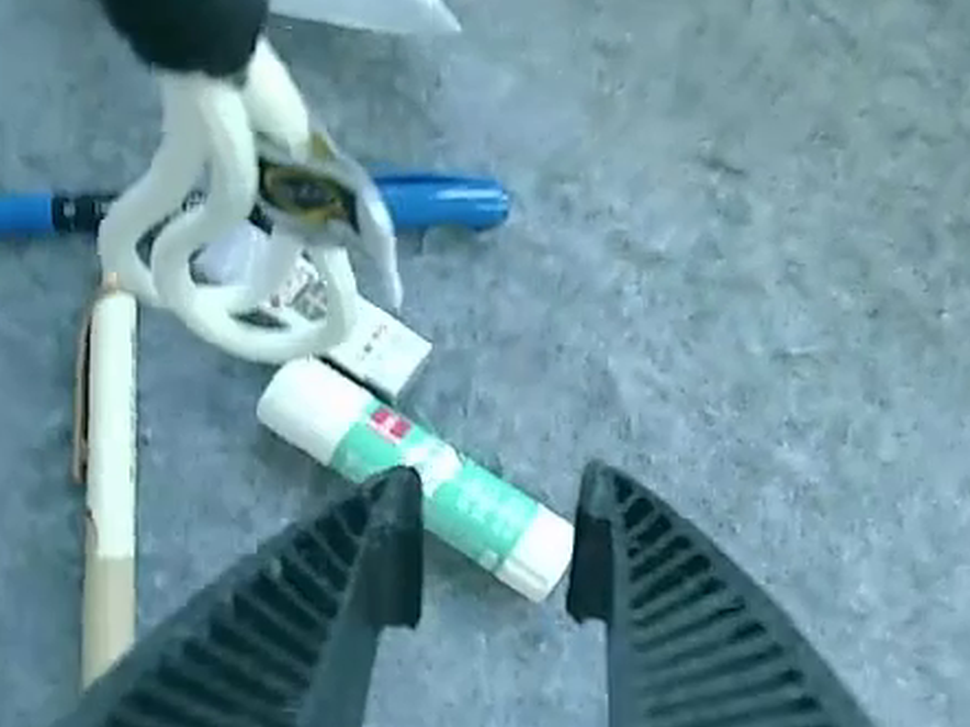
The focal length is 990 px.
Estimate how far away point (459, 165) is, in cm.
27.4
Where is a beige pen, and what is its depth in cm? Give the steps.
Pixel: (104, 455)
Opposite edges: (80, 482), (134, 482)
Size in the image = 134 - 80 = 54 px
Actual size ≈ 1.3 cm
Depth = focal length × actual size / size in the image = 990 × 1.3 / 54 = 23.8 cm
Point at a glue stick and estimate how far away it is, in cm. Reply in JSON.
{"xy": [314, 405], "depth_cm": 23.7}
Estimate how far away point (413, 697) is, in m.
0.231
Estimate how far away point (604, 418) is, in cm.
25.5
